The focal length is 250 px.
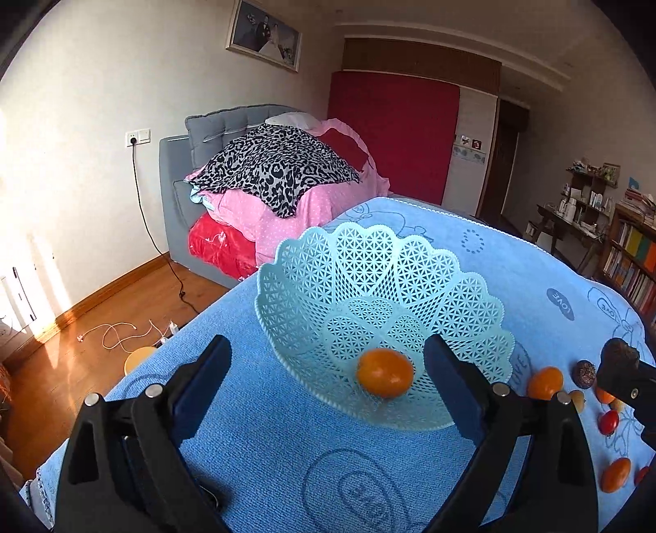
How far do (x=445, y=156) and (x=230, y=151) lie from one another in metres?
2.744

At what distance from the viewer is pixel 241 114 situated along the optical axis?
1524 mm

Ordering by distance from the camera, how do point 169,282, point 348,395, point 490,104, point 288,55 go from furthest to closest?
point 490,104 > point 288,55 > point 169,282 > point 348,395

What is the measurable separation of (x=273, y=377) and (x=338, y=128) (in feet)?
7.648

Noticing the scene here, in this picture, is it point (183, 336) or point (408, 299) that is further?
point (408, 299)

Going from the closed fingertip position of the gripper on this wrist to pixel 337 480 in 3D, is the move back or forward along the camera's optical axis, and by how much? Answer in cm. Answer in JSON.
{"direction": "back", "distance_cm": 1.9}

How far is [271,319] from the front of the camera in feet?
0.547

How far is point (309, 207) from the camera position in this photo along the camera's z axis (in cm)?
104.0

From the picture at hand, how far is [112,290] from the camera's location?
3.877 feet

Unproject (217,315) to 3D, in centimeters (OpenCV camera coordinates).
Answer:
(-9.9, 4.3, 21.4)

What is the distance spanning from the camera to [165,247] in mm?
1543

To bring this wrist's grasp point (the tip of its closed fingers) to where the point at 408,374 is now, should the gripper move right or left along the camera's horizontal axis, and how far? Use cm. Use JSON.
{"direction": "right", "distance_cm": 5.7}

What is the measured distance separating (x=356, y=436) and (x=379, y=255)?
7.34 inches

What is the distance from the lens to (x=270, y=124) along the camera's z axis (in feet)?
4.980

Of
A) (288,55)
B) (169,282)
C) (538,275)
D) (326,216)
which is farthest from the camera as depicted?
(288,55)

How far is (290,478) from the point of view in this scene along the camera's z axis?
109 millimetres

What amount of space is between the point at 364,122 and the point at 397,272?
347.8 centimetres

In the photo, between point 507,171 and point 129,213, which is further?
point 507,171

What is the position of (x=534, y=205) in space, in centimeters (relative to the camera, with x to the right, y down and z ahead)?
(335.4, -102.2, 291.2)

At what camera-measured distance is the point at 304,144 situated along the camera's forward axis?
1.355 m

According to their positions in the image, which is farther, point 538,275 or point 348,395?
point 538,275

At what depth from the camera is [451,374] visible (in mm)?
80

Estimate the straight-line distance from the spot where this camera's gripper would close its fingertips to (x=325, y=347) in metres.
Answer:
0.077

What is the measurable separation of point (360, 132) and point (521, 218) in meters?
3.152

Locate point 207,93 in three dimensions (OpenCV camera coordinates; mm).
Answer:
(-869, -1293, 1373)

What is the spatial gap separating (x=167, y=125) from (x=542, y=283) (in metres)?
1.922

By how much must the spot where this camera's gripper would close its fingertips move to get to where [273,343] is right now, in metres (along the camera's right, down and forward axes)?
(-0.031, 0.010, 0.012)
